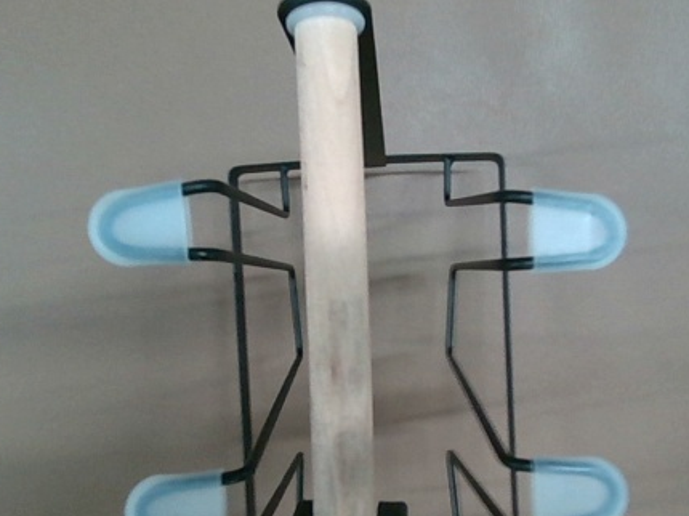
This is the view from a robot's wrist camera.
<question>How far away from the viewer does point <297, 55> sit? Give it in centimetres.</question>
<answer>14.1 cm</answer>
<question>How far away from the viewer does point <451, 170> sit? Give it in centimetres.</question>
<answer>33.3 cm</answer>
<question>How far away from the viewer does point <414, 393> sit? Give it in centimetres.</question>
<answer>34.7 cm</answer>
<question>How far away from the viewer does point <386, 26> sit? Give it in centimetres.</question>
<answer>32.8 cm</answer>
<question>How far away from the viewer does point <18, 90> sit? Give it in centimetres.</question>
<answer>34.0 cm</answer>
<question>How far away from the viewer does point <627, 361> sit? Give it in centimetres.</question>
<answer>34.1 cm</answer>
